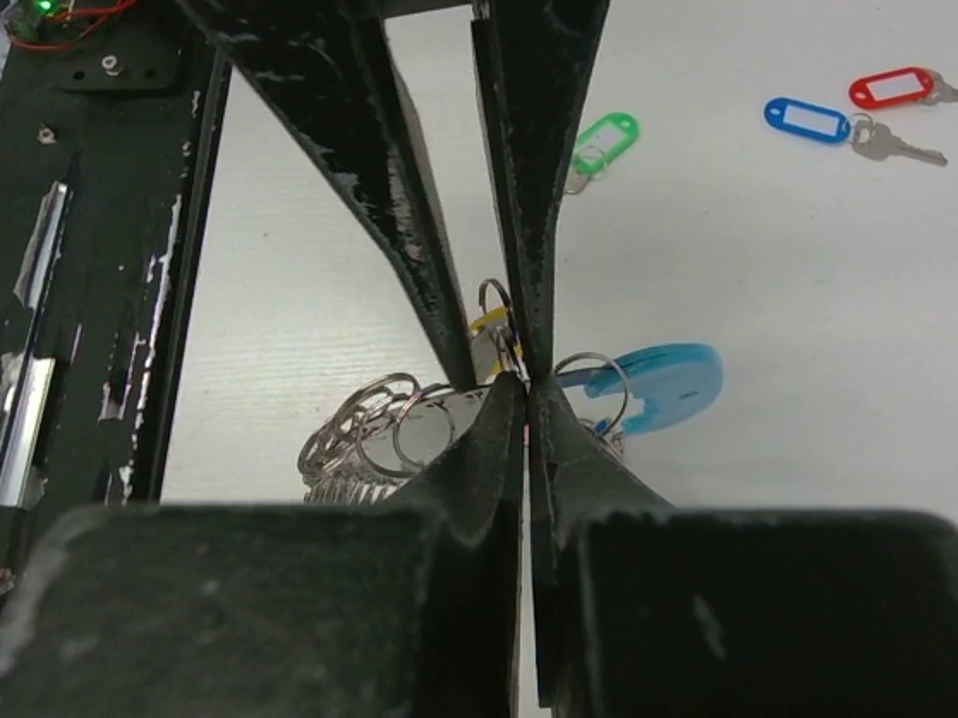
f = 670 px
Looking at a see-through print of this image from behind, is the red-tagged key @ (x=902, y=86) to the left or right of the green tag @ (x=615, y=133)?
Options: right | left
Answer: left
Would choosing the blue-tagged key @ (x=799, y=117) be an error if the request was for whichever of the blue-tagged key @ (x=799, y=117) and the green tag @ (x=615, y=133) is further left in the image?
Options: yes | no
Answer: yes
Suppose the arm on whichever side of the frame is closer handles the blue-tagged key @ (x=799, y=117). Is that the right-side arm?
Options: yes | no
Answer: yes
